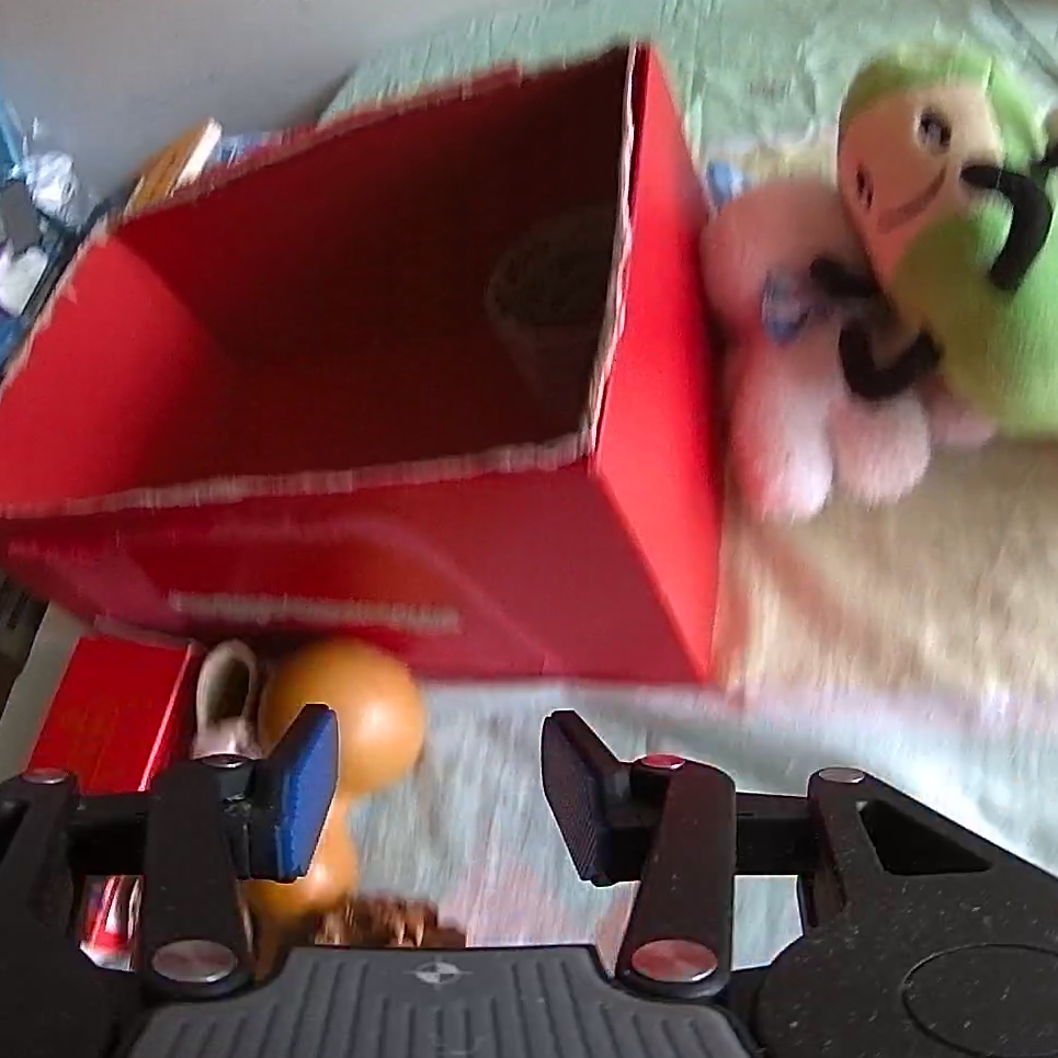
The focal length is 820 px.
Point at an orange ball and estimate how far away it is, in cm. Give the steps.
Position in the image: (373, 694)
Edges: (278, 667), (417, 757)
Apparent size = √((417 − 278)² + (757 − 667)²) = 166 px
True size ≈ 5.5 cm
Depth = focal length × true size ÷ apparent size = 820 × 5.5 ÷ 166 = 27.2 cm
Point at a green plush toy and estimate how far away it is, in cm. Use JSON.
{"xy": [952, 194], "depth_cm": 17.5}
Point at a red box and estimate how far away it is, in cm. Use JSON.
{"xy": [270, 412], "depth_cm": 42.2}
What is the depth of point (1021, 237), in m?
0.154
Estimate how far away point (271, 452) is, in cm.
40.4
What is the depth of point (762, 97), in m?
0.388
